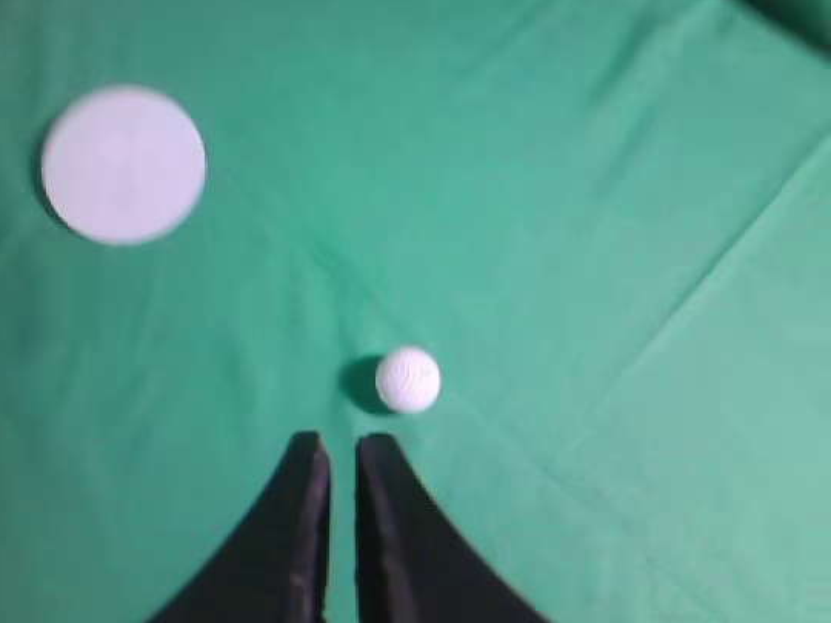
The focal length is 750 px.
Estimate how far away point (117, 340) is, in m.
0.523
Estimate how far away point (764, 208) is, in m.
0.508
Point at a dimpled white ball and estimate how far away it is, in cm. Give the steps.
Position in the image: (408, 376)
Endpoints: (409, 346), (409, 413)
Size in pixels = 413 - 346 = 67 px
Actual size ≈ 4.0 cm
Depth = focal length × actual size / size in pixels = 750 × 4.0 / 67 = 44.8 cm
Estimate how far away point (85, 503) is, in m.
0.481
